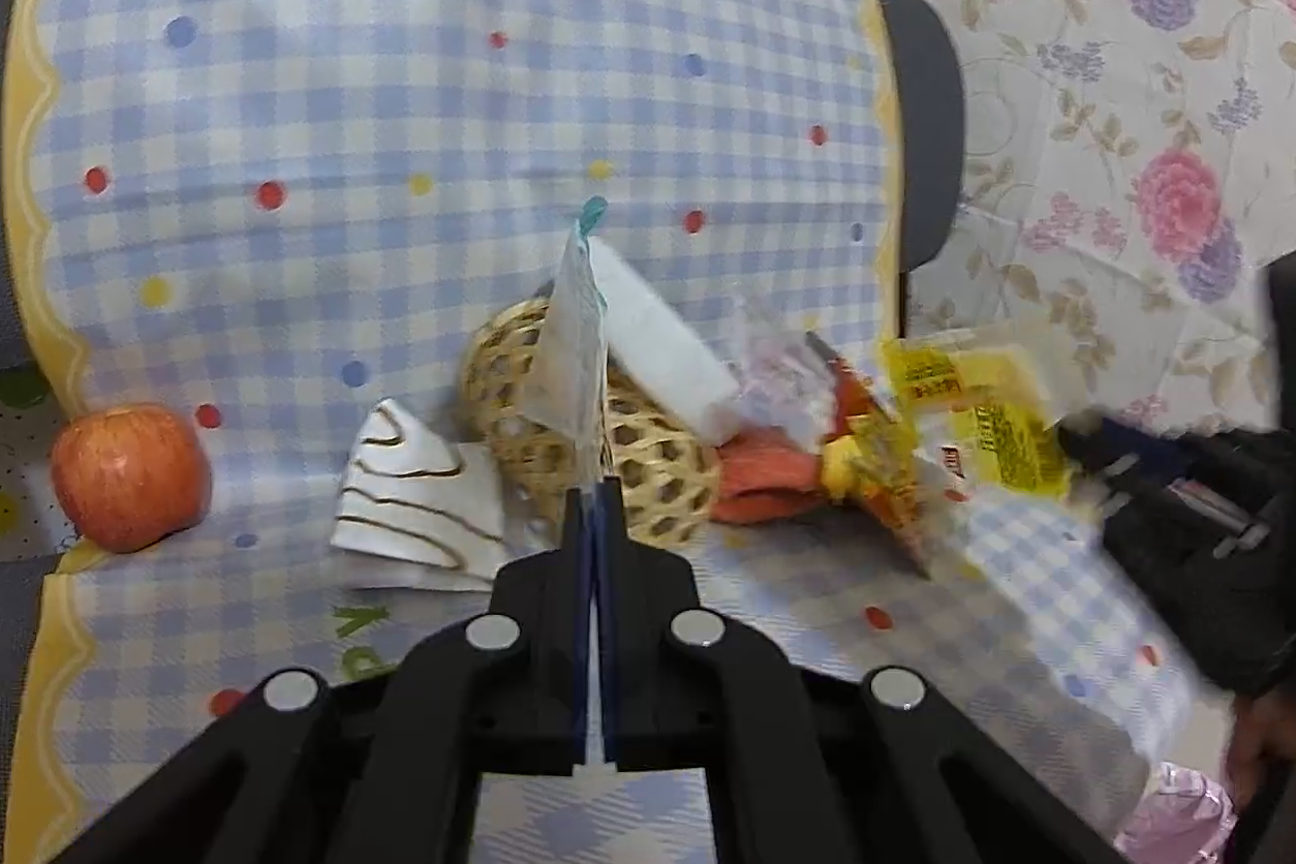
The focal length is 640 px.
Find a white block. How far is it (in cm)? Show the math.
Position in the image: (658, 347)
Edges: (625, 374), (682, 319)
Size in the image = √((682 − 625)² + (374 − 319)²) = 79 px
Actual size ≈ 3.5 cm
Distance = focal length × actual size ÷ size in the image = 640 × 3.5 ÷ 79 = 28.4 cm
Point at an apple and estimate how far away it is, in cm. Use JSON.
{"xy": [126, 471], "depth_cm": 22.0}
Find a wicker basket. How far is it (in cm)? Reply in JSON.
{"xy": [642, 462], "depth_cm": 23.9}
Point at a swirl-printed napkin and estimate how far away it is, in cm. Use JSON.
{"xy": [415, 491], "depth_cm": 27.1}
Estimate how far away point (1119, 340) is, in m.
0.50
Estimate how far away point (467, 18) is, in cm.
27.7
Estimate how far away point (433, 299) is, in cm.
31.1
